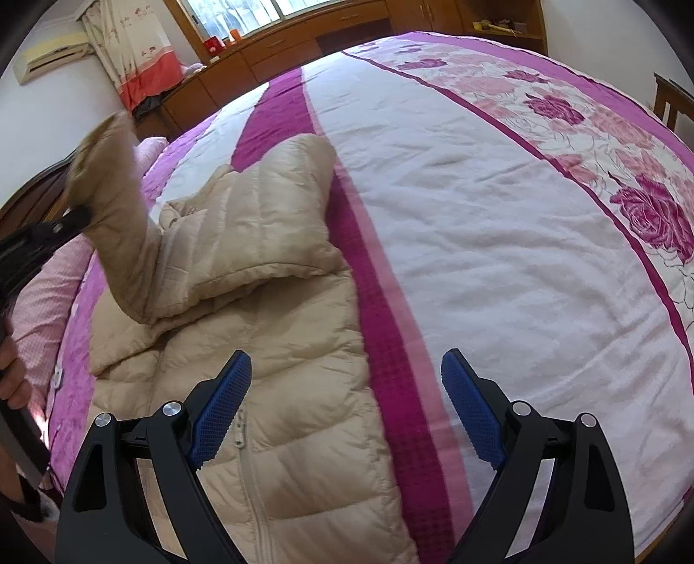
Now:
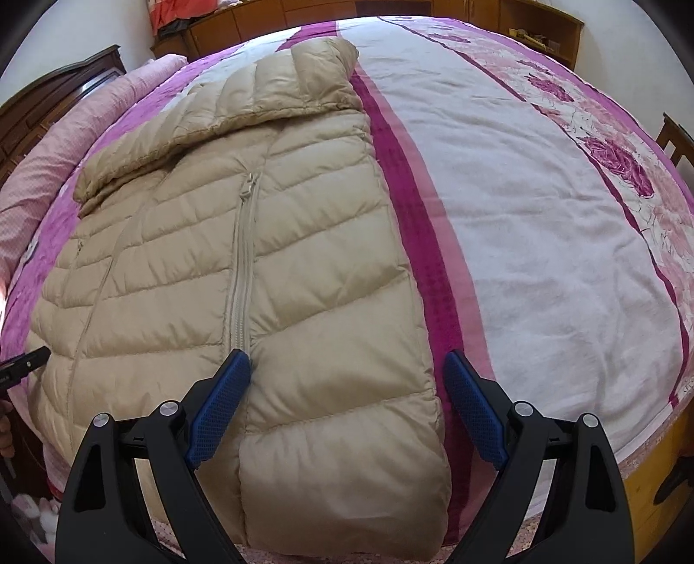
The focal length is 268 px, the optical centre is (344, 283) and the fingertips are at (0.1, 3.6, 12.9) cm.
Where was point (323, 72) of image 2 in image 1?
[295, 211]
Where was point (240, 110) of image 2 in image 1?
[216, 272]
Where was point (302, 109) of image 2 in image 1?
[279, 277]
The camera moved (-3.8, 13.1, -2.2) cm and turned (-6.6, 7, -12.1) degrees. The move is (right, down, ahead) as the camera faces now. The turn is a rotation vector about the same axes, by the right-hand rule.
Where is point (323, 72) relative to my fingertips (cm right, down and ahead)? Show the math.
Same point in image 1: (295, 211)
Lens distortion: too large to triangulate
Estimated depth ≈ 20.4 cm
Right of the camera ≈ -2.1 cm
Down from the camera ≈ -20.9 cm
Offset = (right, down, depth) − fingertips = (-2.1, -20.9, 20.4) − (0.1, 3.6, 12.9) = (-2.2, -24.5, 7.5) cm
Between the fingers? no
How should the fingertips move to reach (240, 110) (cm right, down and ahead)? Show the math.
Same point in image 1: (216, 272)
Lens distortion: too large to triangulate
Estimated depth ≈ 21.0 cm
Right of the camera ≈ -10.3 cm
Down from the camera ≈ -17.1 cm
Offset = (right, down, depth) − fingertips = (-10.3, -17.1, 21.0) − (0.1, 3.6, 12.9) = (-10.4, -20.7, 8.1) cm
Between the fingers? no
